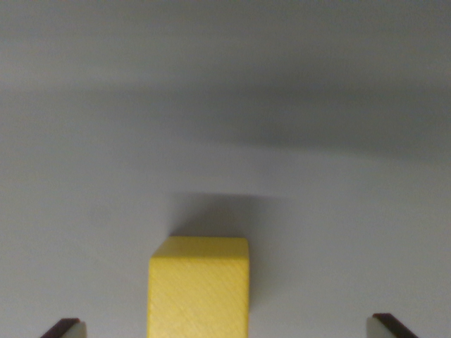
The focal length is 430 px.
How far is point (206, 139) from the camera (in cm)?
22.2
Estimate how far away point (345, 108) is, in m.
0.22
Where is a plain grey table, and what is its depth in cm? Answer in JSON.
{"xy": [225, 105], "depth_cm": 22.0}
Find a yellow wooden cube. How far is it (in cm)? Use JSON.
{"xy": [198, 288], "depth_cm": 18.6}
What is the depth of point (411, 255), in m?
0.22
